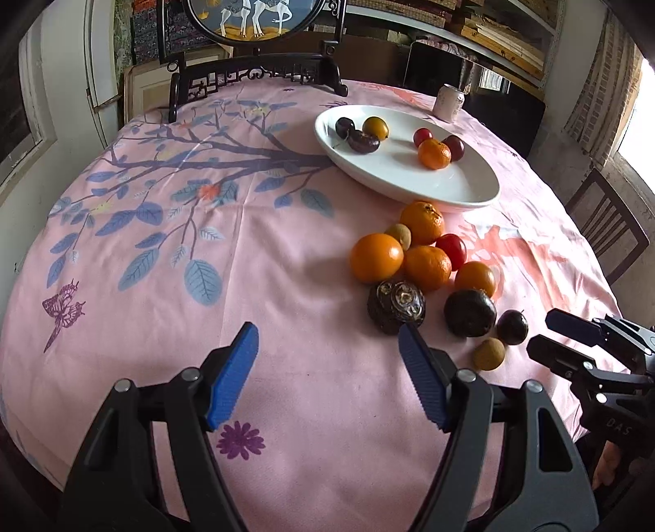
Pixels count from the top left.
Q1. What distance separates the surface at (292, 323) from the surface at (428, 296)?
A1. 106 millimetres.

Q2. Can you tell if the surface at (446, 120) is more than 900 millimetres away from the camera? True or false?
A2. False.

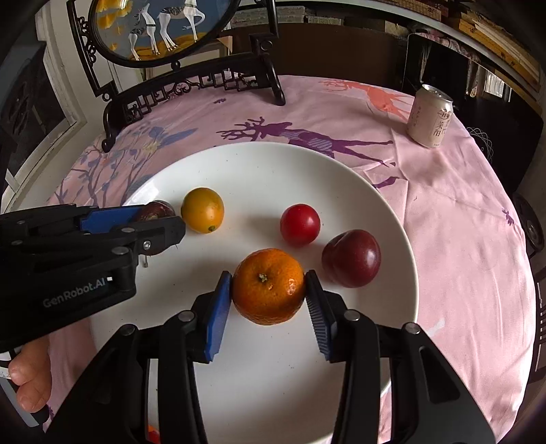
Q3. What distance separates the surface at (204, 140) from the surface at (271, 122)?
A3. 101 millimetres.

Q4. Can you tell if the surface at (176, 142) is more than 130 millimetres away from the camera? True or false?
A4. True.

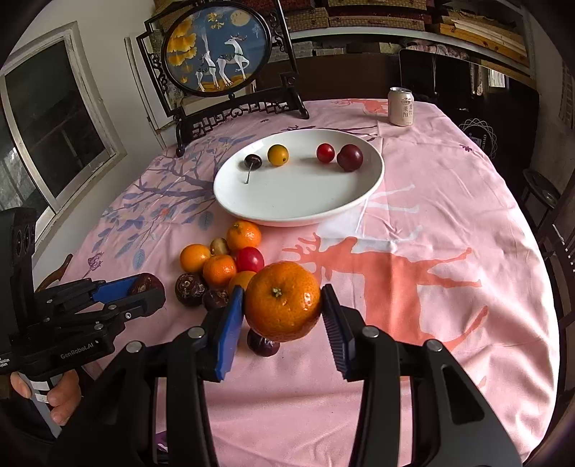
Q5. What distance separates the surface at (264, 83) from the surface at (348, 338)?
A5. 1450 millimetres.

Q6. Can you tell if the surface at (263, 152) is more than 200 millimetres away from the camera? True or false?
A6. True.

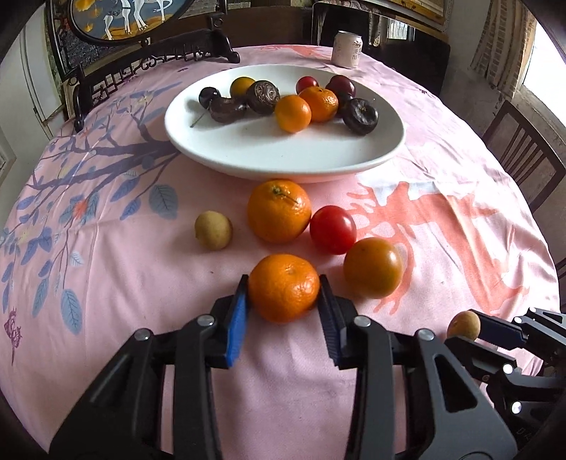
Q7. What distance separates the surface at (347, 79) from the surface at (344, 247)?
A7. 224 millimetres.

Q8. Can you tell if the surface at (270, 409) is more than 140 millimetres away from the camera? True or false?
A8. False.

